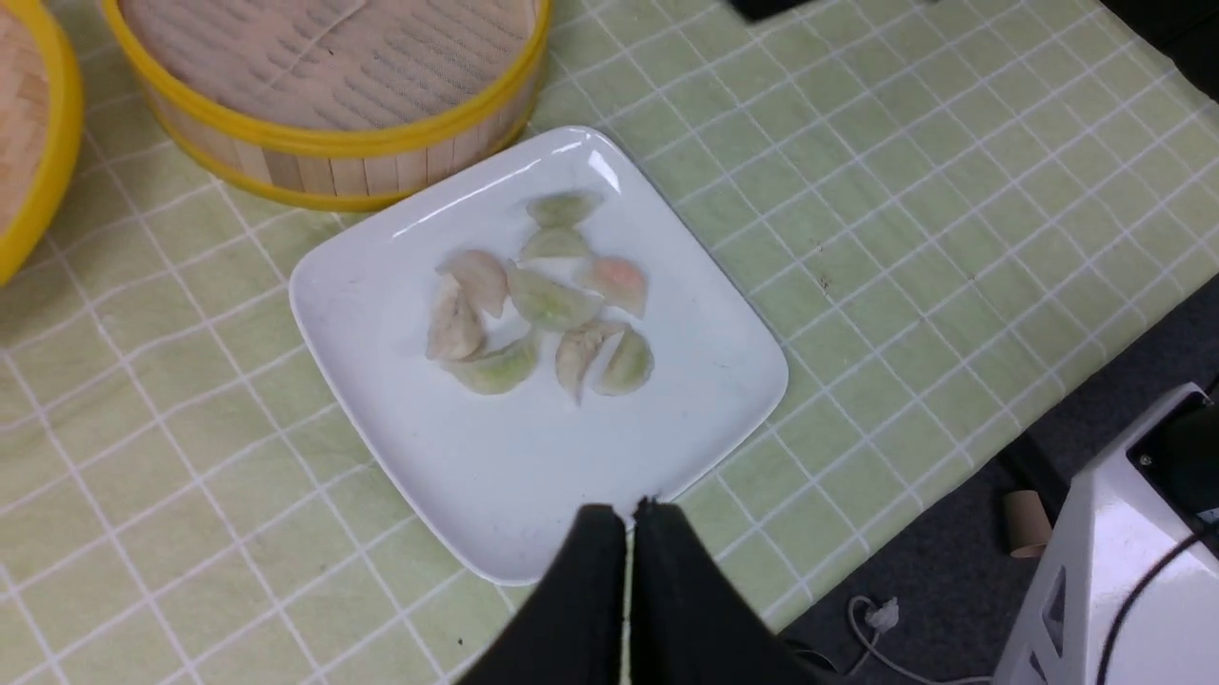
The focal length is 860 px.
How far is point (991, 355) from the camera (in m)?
0.583
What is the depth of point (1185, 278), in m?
0.641
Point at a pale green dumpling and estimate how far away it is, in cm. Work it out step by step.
Location: (492, 372)
Endpoints: (462, 383), (537, 353)
Size in pixels = sqrt((537 - 462)^2 + (383 - 353)^2) = 81 px
True size ≈ 4.8 cm
Depth = focal length * true size / size in pixels = 860 * 4.8 / 81 = 51.0 cm
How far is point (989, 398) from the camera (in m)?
0.570
